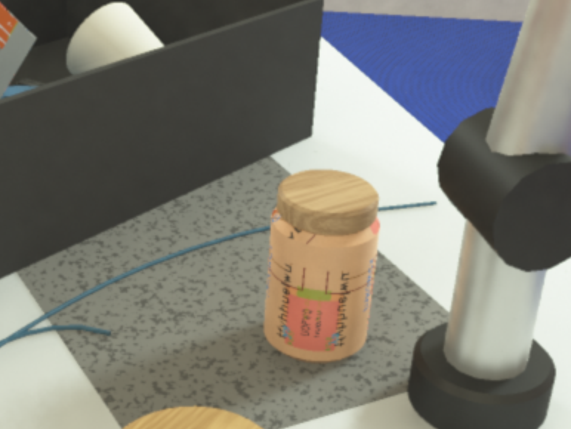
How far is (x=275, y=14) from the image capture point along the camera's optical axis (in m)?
0.911

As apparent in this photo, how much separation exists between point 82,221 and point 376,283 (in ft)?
0.675

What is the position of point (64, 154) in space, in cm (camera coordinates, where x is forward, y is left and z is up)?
(78.6, 14.4, 3.9)

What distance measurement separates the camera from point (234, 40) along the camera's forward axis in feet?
2.897

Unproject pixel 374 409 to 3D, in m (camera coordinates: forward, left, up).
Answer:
(0.684, -0.052, -0.113)

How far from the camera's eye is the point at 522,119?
589 millimetres

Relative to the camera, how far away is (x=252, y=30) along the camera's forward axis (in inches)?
35.25

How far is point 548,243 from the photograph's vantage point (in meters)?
0.605

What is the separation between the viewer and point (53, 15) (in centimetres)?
113.8

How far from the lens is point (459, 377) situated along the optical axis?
655mm

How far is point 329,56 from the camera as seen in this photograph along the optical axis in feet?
3.869
